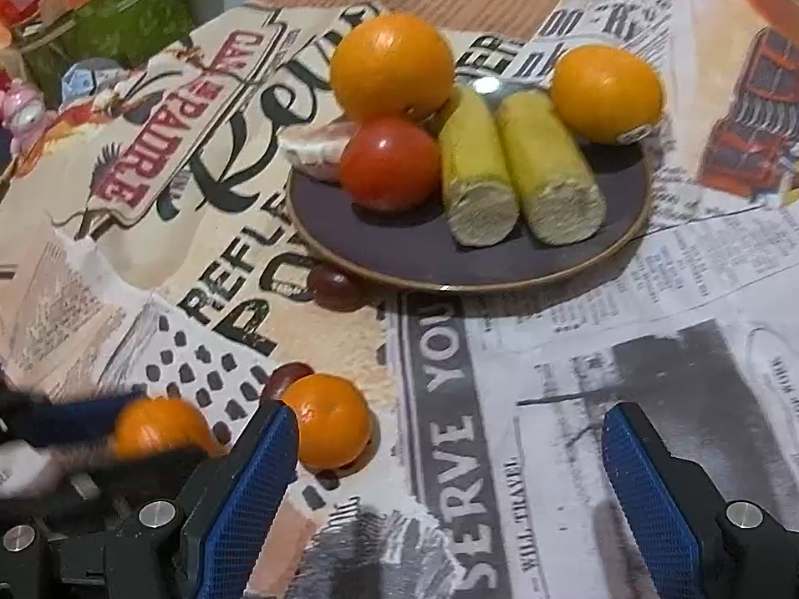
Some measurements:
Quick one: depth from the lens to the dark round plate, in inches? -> 9.5 in
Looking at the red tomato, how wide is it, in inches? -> 1.9 in
